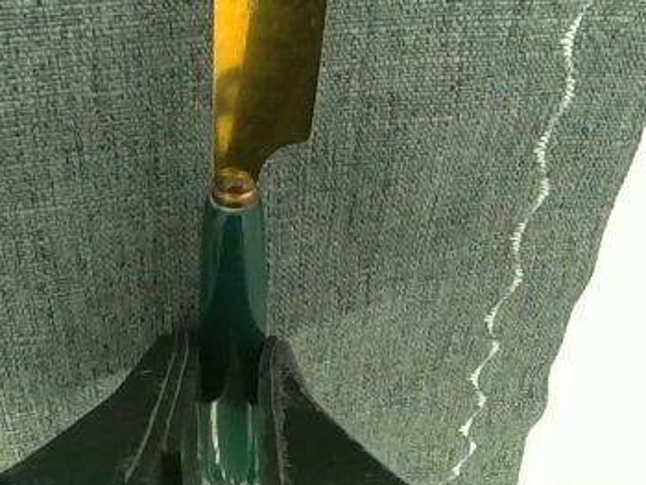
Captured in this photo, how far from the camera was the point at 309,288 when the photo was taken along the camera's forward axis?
0.152m

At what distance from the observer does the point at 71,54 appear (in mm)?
109

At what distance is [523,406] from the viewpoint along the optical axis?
0.670 feet

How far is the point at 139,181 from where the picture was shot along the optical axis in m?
0.125

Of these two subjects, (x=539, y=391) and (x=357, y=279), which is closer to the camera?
(x=357, y=279)

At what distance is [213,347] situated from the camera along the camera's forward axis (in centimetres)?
13.8

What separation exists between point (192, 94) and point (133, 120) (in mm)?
11

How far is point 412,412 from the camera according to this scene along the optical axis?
0.615 feet

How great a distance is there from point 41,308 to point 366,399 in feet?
0.275

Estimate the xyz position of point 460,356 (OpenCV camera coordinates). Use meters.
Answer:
(0.034, 0.029, 0.183)

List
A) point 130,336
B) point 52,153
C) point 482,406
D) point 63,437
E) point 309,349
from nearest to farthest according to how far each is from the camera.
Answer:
point 63,437
point 52,153
point 130,336
point 309,349
point 482,406

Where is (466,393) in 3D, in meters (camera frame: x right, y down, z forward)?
(0.037, 0.040, 0.192)

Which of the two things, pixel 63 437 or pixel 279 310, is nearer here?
pixel 63 437

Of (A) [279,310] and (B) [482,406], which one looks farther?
(B) [482,406]

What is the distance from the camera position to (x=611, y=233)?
7.04 inches

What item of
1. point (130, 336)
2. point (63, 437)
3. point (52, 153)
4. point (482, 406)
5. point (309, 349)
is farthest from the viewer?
point (482, 406)

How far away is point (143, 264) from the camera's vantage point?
13.4cm

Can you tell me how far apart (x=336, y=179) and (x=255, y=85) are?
0.096 ft

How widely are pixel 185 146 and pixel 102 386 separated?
56mm

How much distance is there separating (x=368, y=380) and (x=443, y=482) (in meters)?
0.056

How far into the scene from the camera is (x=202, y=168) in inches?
5.02

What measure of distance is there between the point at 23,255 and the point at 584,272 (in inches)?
5.13

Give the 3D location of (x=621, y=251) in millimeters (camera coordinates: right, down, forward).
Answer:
(73, 2, 184)
